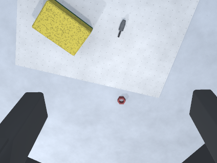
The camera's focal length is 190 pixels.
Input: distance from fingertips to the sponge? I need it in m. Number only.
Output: 0.249
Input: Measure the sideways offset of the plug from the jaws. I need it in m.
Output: 0.009 right
